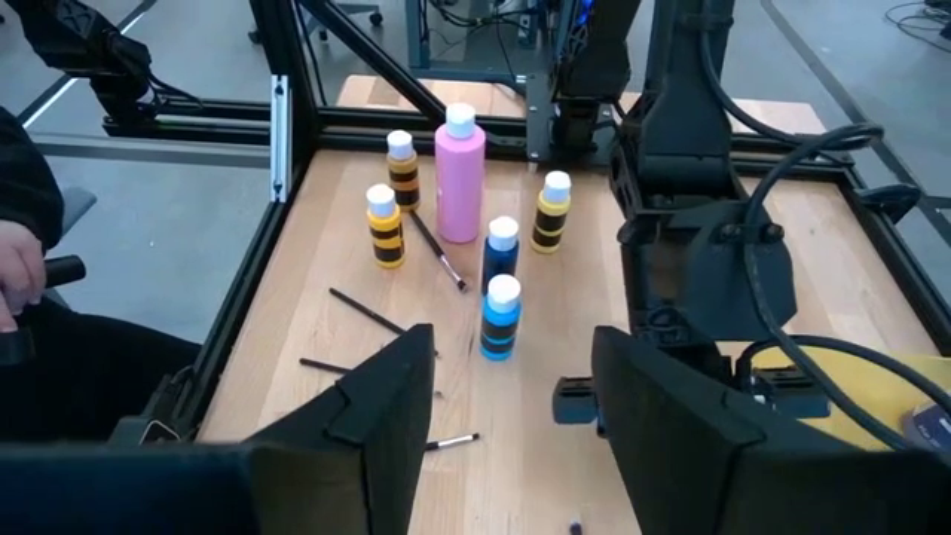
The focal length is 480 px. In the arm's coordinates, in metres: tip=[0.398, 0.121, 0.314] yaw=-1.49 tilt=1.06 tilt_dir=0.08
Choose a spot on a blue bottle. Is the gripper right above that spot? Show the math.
Blue bottle: at (502, 296)
Spot straight below the gripper: below the picture
Gap right in the picture ≈ 0.014 m
Gap up in the picture ≈ 0.183 m
Picture right, in the arm's axes = (cos(yaw), sin(yaw)) = (cos(-1.49), sin(-1.49)) = (0.081, -0.997)
Picture up, in the arm's axes = (-sin(yaw), cos(yaw)) = (0.997, 0.081)
Move = gap right · picture right + gap up · picture up = 0.014 · (0.081, -0.997) + 0.183 · (0.997, 0.081) = (0.184, 0.001) m
Target = tip + move = (0.398, 0.121) + (0.184, 0.001) = (0.582, 0.122) m
Distance to move = √(0.184² + 0.001²) = 0.184 m
Lined up (within 0.02 m)? 0.184 ≥ 0.02, so no
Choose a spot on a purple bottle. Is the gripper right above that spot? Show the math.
Purple bottle: at (461, 135)
Spot straight below the gripper: below the picture
Gap right in the picture ≈ -0.024 m
Gap up in the picture ≈ 0.334 m
Picture right, in the arm's axes = (cos(yaw), sin(yaw)) = (cos(-1.49), sin(-1.49)) = (0.081, -0.997)
Picture up, in the arm's axes = (-sin(yaw), cos(yaw)) = (0.997, 0.081)
Move = gap right · picture right + gap up · picture up = -0.024 · (0.081, -0.997) + 0.334 · (0.997, 0.081) = (0.331, 0.051) m
Target = tip + move = (0.398, 0.121) + (0.331, 0.051) = (0.729, 0.172) m
Distance to move = √(0.331² + 0.051²) = 0.335 m
Lined up (within 0.02 m)? 0.335 ≥ 0.02, so no
